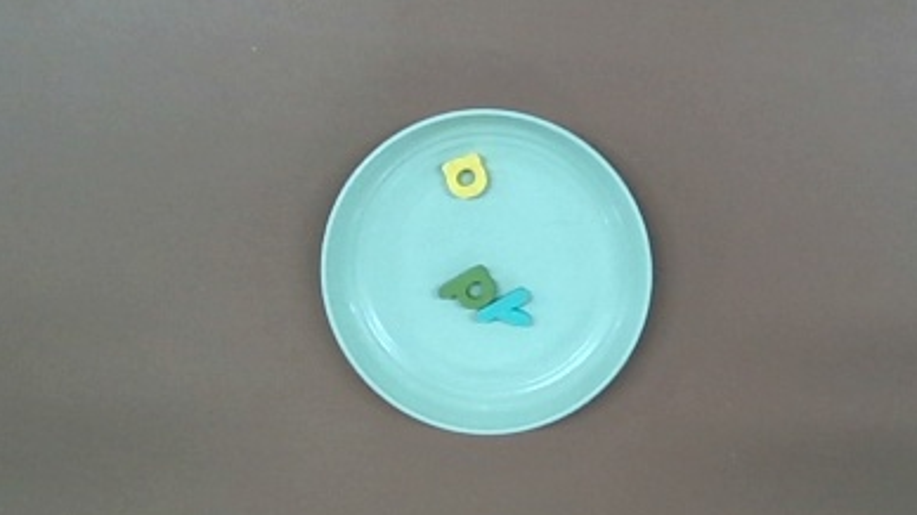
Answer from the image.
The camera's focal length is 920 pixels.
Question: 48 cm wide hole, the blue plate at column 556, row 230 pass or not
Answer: yes

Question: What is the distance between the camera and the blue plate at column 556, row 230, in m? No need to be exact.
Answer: Its depth is about 0.56 m.

